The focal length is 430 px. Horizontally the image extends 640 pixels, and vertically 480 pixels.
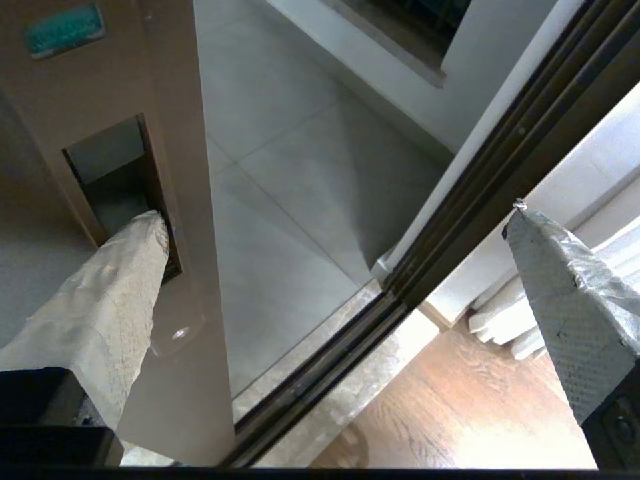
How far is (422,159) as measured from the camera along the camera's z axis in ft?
5.088

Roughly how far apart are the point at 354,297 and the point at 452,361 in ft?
1.056

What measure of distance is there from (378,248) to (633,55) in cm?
88.2

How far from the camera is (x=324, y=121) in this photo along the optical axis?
1.554 meters

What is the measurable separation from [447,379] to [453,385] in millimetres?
20

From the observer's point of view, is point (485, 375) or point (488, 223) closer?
point (488, 223)

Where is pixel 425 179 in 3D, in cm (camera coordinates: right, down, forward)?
(36.2, -20.7, 151.1)

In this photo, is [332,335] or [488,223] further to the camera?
[332,335]

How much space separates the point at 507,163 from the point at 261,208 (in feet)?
2.561

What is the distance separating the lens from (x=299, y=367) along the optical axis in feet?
3.763

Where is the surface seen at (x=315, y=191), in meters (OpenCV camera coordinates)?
(-0.019, -0.156, 1.410)

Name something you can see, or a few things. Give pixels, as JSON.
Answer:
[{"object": "smooth brown metal-looking stile", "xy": [166, 99]}, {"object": "slot handle", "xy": [120, 183]}]

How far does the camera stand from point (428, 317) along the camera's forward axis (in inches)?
48.83

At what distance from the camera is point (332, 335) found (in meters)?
1.204

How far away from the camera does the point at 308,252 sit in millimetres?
1306

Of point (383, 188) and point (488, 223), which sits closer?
point (488, 223)

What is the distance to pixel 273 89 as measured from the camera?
5.178 feet

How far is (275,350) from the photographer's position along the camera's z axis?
1153 millimetres
